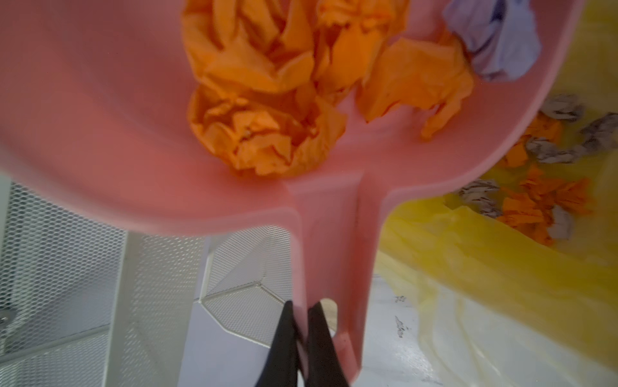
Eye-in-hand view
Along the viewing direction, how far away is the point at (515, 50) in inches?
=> 2.9
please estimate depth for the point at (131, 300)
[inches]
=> 4.2
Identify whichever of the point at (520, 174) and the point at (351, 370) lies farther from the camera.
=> point at (520, 174)
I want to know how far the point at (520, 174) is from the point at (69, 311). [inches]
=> 19.0
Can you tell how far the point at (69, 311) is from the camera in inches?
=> 7.4
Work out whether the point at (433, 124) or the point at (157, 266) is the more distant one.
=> point at (157, 266)
